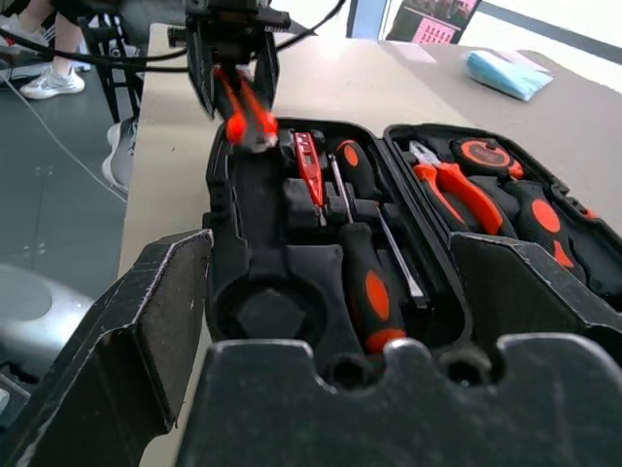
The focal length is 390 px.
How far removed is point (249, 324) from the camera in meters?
0.192

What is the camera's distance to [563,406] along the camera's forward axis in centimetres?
4.3

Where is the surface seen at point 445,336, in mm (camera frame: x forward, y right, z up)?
(205, 74, -58)

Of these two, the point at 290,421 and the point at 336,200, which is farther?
the point at 336,200

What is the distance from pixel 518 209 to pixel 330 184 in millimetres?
145

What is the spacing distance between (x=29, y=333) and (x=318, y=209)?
11.46 inches

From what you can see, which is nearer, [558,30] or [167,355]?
[167,355]

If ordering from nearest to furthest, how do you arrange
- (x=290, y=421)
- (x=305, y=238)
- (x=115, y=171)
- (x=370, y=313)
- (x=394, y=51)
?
1. (x=290, y=421)
2. (x=370, y=313)
3. (x=305, y=238)
4. (x=394, y=51)
5. (x=115, y=171)

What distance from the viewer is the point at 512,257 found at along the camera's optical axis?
7.4 cm

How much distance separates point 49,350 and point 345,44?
2.060 ft

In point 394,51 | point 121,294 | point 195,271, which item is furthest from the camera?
point 394,51

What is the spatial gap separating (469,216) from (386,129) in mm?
124

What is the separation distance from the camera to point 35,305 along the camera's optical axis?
356mm

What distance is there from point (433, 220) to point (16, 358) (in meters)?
0.373

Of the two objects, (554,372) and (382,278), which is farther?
(382,278)

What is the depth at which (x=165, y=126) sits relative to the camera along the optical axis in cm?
37.1

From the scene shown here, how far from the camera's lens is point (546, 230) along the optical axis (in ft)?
0.883

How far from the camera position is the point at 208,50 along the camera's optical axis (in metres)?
0.263

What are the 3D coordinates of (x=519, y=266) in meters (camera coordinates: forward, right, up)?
(0.072, 0.040, -0.007)

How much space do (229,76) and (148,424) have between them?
26.3 centimetres

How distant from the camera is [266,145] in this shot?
0.267 metres

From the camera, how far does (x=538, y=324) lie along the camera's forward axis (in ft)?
0.218

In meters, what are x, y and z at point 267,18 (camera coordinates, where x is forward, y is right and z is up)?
(0.273, -0.029, 0.149)
